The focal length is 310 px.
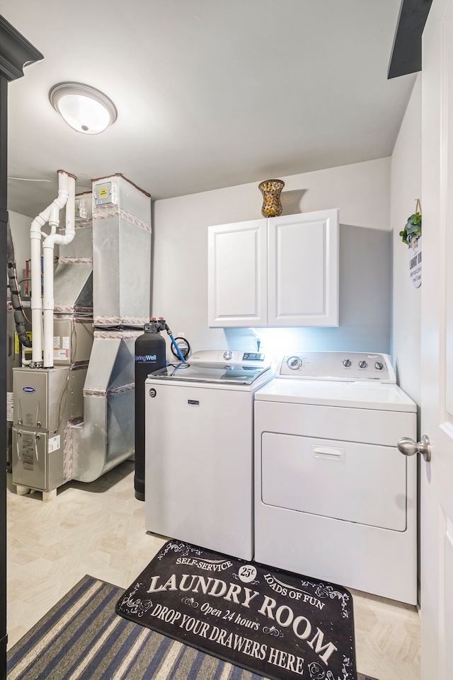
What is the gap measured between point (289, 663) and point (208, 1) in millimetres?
2580

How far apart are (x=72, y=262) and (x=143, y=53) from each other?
183 centimetres

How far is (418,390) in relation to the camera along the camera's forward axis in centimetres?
146

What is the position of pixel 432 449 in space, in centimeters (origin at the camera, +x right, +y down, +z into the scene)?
(51, 27, 75)

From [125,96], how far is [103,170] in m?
0.91

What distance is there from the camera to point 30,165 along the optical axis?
2352 mm

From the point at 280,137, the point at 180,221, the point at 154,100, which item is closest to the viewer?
the point at 154,100

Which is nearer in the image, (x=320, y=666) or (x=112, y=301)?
(x=320, y=666)

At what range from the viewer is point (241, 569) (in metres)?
1.67

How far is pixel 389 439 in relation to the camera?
1.42 metres

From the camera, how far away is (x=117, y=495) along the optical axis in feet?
7.99

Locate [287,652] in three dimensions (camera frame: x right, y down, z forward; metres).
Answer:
(0.25, 1.26, 1.23)

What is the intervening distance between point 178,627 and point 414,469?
4.13ft

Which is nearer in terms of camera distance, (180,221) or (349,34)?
(349,34)

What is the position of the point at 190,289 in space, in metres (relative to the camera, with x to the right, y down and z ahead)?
(-0.33, -0.48, 2.86)

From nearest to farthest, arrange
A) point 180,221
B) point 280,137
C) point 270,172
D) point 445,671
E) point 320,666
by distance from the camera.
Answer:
1. point 445,671
2. point 320,666
3. point 280,137
4. point 270,172
5. point 180,221

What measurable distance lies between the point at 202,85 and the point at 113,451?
2594 millimetres

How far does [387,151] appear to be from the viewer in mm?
2143

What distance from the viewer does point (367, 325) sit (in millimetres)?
2299

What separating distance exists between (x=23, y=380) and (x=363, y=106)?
3.01m

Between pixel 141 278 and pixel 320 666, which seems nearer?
pixel 320 666

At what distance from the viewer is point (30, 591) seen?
151 cm

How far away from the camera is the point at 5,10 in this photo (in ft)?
3.96
